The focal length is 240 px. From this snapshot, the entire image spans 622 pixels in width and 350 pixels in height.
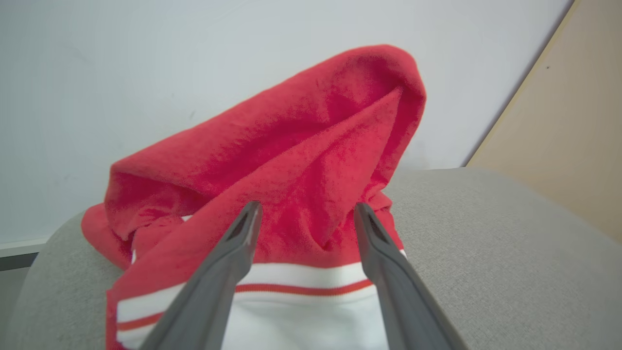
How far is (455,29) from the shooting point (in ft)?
1.650

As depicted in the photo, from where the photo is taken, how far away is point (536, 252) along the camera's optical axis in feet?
0.980

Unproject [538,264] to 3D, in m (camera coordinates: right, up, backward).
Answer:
(0.282, -0.089, -0.281)

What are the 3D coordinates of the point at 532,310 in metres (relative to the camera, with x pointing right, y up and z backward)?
(0.221, -0.117, -0.224)

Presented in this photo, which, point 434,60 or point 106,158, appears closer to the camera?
point 106,158

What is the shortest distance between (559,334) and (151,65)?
612mm

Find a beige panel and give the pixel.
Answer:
(559, 121)

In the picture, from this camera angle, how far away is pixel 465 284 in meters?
0.241

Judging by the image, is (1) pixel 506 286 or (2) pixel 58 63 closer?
(1) pixel 506 286

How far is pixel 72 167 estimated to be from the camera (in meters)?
0.398

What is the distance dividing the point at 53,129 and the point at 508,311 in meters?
0.653

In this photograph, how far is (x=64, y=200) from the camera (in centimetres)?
42.0

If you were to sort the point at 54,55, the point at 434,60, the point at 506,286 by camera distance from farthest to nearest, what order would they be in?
the point at 434,60, the point at 54,55, the point at 506,286

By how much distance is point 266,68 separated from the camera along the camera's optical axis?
1.477 ft

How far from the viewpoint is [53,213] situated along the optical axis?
0.423 m

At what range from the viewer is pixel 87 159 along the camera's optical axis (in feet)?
1.318

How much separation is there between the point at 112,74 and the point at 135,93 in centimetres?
3.8
